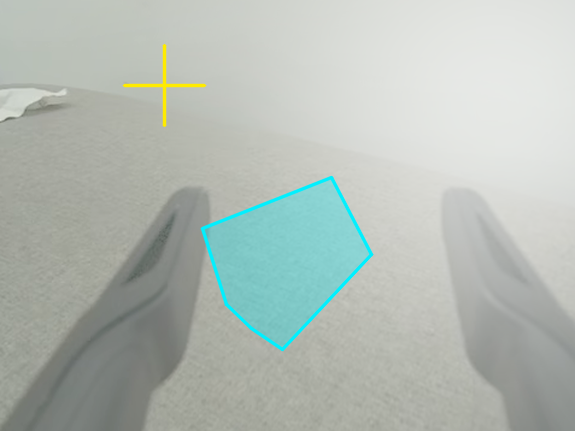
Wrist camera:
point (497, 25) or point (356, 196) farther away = Point (497, 25).
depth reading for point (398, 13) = 51.3 cm.
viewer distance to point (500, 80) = 48.6 cm.
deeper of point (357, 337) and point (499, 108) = Point (499, 108).
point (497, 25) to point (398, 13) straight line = 9.0 cm.
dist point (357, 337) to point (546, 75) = 33.1 cm.
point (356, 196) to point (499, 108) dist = 22.1 cm.
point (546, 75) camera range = 46.2 cm.
